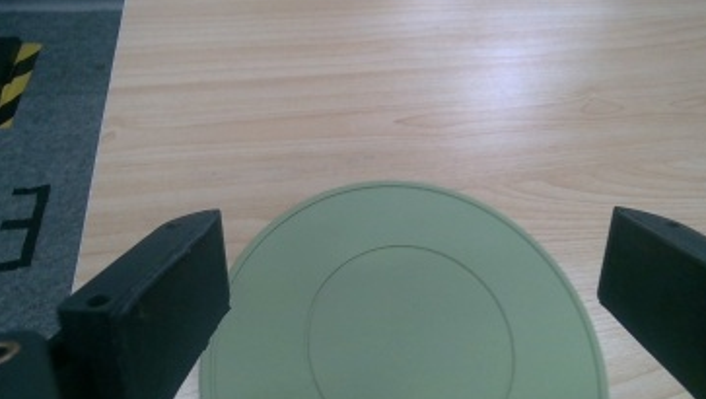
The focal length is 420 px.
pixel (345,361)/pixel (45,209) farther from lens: pixel (45,209)
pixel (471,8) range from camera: 33.2 cm
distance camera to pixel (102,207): 20.3 cm
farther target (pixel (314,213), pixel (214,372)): pixel (314,213)
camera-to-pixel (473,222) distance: 20.4 cm
